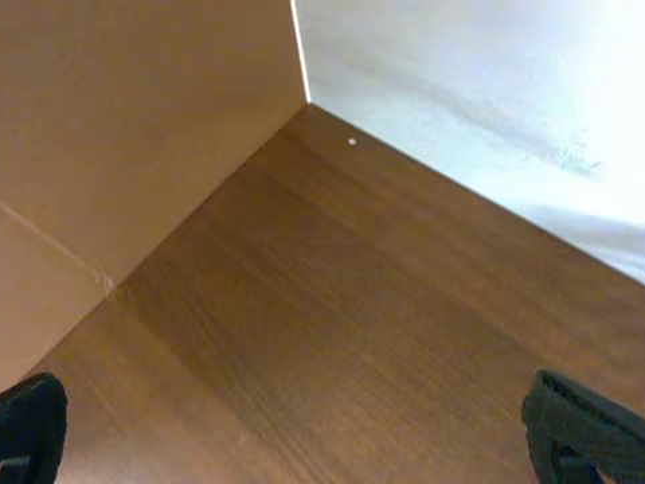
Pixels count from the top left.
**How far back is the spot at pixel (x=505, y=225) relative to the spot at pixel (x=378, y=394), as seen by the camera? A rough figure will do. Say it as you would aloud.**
three inches

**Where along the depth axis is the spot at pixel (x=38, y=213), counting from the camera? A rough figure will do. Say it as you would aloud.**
eighteen inches

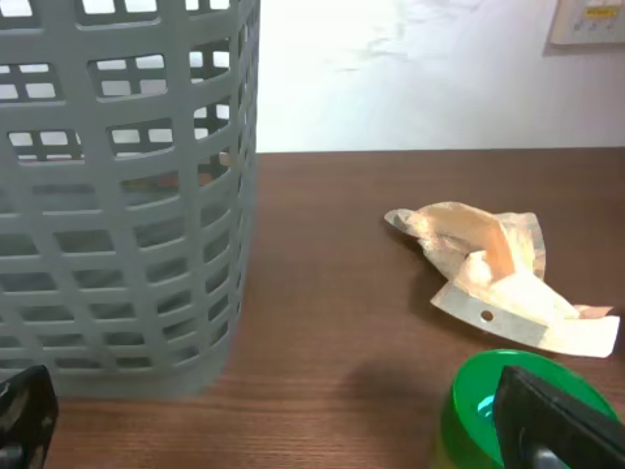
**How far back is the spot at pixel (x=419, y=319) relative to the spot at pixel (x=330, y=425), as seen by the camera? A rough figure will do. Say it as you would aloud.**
three inches

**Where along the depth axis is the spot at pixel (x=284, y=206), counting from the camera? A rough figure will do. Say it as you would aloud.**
nineteen inches

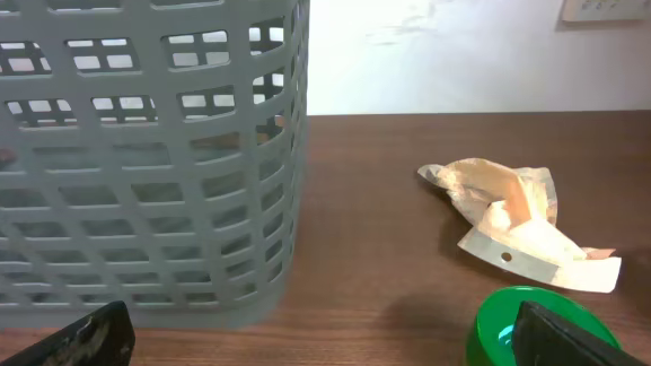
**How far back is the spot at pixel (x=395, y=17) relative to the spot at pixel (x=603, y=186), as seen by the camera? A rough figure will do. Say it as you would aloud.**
four inches

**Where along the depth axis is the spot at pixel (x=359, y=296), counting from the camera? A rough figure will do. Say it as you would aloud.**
twelve inches

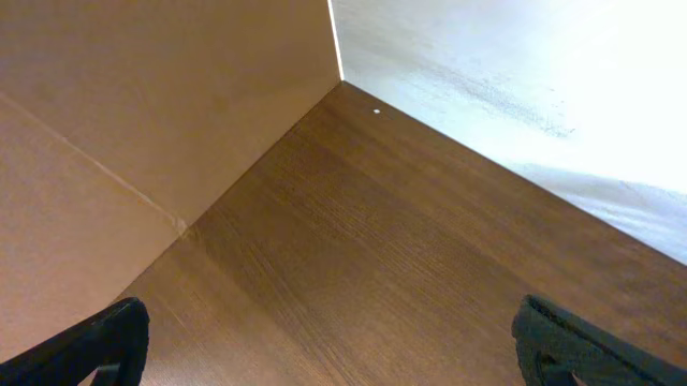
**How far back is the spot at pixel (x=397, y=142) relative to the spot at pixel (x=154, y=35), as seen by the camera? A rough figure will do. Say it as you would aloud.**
ten inches

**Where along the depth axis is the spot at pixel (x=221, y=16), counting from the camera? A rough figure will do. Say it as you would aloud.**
eighteen inches

